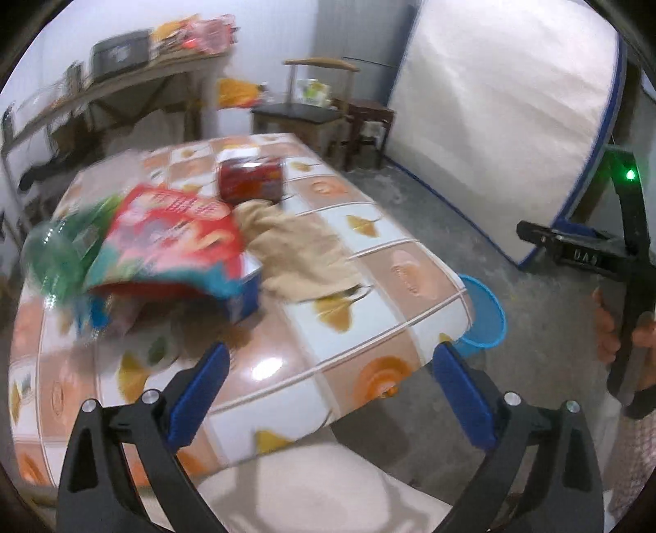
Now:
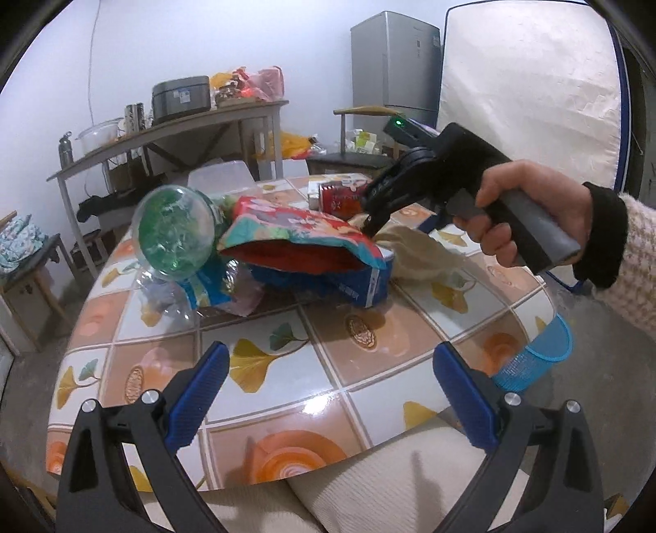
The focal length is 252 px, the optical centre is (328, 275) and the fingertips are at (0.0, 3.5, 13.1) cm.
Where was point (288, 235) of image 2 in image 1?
[133, 273]
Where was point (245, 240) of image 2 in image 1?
[98, 281]
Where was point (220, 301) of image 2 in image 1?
[101, 322]
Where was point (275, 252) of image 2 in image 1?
[128, 286]
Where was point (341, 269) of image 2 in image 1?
[191, 298]
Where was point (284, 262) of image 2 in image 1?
[138, 294]
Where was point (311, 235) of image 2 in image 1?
[159, 266]
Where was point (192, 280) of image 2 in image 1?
[78, 304]
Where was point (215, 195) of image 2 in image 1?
[104, 197]
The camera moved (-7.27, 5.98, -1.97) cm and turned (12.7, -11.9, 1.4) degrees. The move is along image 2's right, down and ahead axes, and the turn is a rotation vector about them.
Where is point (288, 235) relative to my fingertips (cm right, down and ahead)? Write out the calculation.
In image 1: (133, 273)
Lens distortion: large, but it mostly cancels out here
With the camera's turn undone = (133, 273) rotated by (-12.7, 11.9, -1.4) degrees = (203, 330)
Disparity in y = 330 - 235 = 95 px
Pixels from centre = 330 - 275 = 55 px
Depth = (focal length * move down - pixels from centre * move ahead) / disparity = (252 * 5.98 - 55 * (-1.97)) / 95 = (1506.96 - (-108.35)) / 95 = 1615.31 / 95 = 17.0 cm
Right of the camera = (x - centre x) * depth / focal length = (288 - 328) * 17.0 / 252 = -2.7 cm
Down from the camera = (y - centre y) * depth / focal length = (235 - 275) * 17.0 / 252 = -2.7 cm
From the fingertips = (right, down, depth) - fingertips = (-2.7, -2.7, 17.0) - (0.0, 3.5, 13.1) = (-2.7, -6.2, 3.9) cm
Between the fingers? no
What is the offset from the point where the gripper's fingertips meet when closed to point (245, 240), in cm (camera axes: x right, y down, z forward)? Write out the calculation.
In image 1: (98, 281)
Lens distortion: large, but it mostly cancels out here
With the camera's turn undone = (98, 281) rotated by (-12.7, 11.9, -1.4) degrees = (176, 338)
Disparity in y = 338 - 240 = 98 px
Pixels from centre = 338 - 275 = 63 px
Depth = (focal length * move down - pixels from centre * move ahead) / disparity = (252 * 5.98 - 63 * (-1.97)) / 98 = (1506.96 - (-124.11)) / 98 = 1631.07 / 98 = 16.6 cm
Right of the camera ≈ -5.7 cm
Down from the camera ≈ -2.4 cm
From the fingertips = (right, down, depth) - fingertips = (-5.7, -2.4, 16.6) - (0.0, 3.5, 13.1) = (-5.7, -5.9, 3.5) cm
Between the fingers? no
